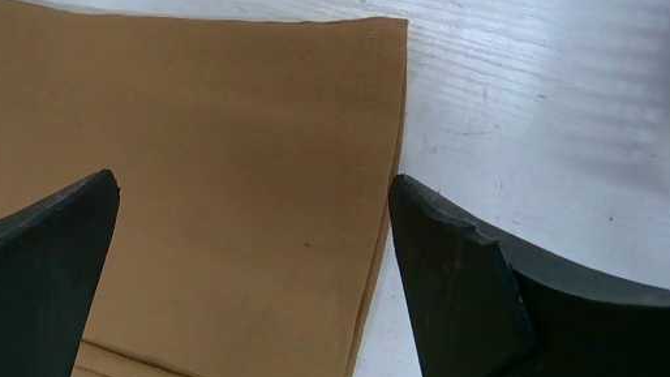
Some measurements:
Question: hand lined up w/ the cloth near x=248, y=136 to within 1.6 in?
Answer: No

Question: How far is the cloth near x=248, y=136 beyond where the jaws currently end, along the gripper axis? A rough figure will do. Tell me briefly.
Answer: The axial distance from the jaws to the cloth near x=248, y=136 is 9 cm.

